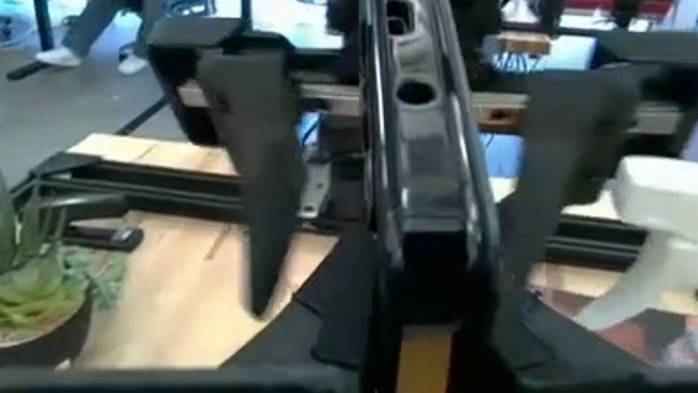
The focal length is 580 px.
Please estimate how far the surface at column 388, row 70 lies from the surface at column 7, row 68. [inches] 164.0 inches
the depth at the surface at column 7, row 68? [inches] 140.5 inches
So which is further, the surface at column 301, row 381 or the surface at column 388, row 70? the surface at column 388, row 70
Does the surface at column 206, row 230 or the surface at column 594, row 347 sit farther from the camera? the surface at column 206, row 230
Which is closer to where the photo was taken from, the surface at column 126, row 111 or the surface at column 373, row 79? the surface at column 373, row 79
Work out how far the surface at column 126, row 111 is from the surface at column 301, row 381. [inches] 130.3 inches
